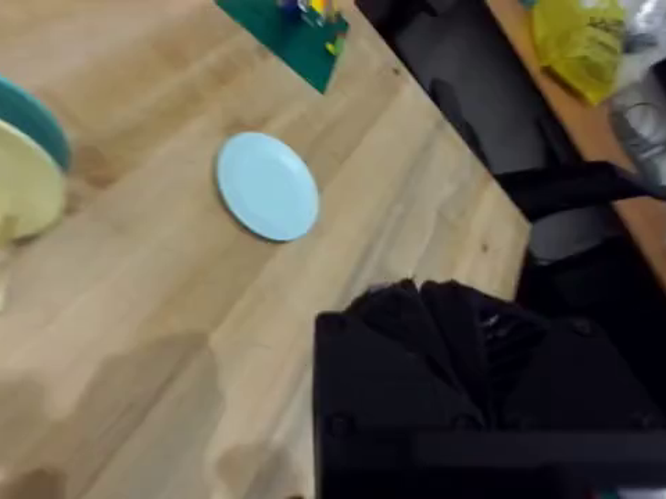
### Give an estimate of the distance between the yellow bag at (579,40) and the point at (522,157). A rough figure will do.
approx. 83 cm

### How far into the scene is the yellow bag at (579,40), counting from the camera? A rough figure will do.
approx. 165 cm

### What's the camera's distance to the point at (522,157)? A rough figure will do.
approx. 244 cm

### Camera distance of the point at (472,112)? A rough figure will do.
approx. 245 cm

### What's the camera's distance to the point at (514,405)? A rough figure will do.
approx. 14 cm

